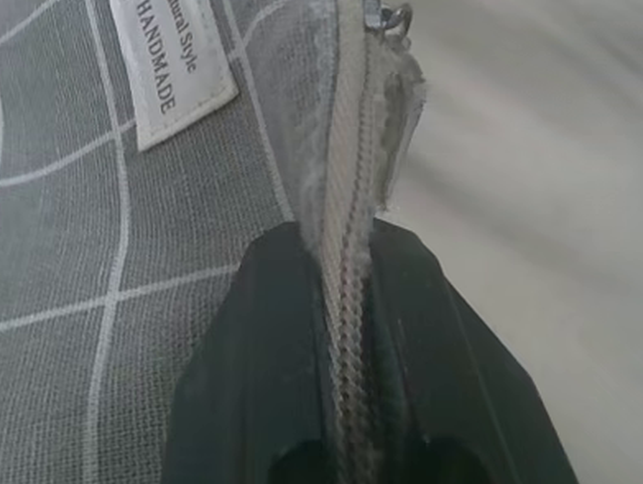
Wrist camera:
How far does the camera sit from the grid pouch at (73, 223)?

12.5 cm.

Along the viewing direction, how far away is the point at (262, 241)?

7.6 cm.

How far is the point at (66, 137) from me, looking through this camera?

14.0 cm.

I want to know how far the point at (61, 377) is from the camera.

10.0 cm.

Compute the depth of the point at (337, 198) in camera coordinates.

7.3 cm.

